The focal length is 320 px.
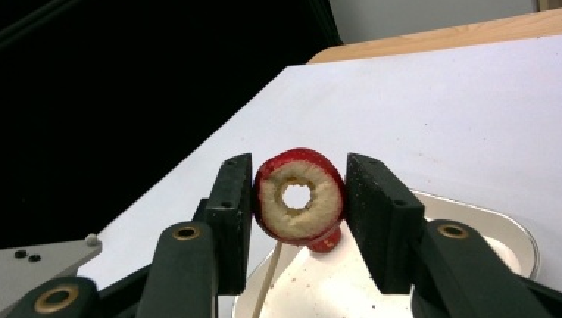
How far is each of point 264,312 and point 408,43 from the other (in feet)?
1.379

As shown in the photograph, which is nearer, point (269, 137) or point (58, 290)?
point (58, 290)

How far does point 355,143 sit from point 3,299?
0.960 ft

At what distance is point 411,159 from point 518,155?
0.074 m

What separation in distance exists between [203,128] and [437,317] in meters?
1.188

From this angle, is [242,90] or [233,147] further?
[242,90]

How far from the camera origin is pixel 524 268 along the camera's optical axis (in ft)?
0.547

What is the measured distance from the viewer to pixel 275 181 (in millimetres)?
84

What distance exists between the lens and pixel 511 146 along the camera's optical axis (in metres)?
0.236

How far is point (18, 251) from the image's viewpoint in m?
0.141

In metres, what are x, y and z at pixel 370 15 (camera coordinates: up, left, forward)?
(0.714, -0.441, 1.597)

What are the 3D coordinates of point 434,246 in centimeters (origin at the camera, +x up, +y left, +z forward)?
(-1.7, -3.0, 6.4)

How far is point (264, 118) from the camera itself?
1.664 feet

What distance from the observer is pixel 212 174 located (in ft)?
1.474

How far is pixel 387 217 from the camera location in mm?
72

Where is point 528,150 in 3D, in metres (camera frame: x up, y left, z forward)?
(0.006, -0.173, 0.226)

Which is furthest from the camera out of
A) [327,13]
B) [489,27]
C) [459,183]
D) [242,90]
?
[327,13]

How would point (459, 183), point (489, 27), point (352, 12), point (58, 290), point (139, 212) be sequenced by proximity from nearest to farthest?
point (58, 290) < point (459, 183) < point (489, 27) < point (139, 212) < point (352, 12)

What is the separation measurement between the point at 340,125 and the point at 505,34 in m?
0.211

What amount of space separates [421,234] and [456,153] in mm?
216

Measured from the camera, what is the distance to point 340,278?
0.221 m

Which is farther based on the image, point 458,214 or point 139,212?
point 139,212

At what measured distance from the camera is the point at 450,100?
0.308 meters
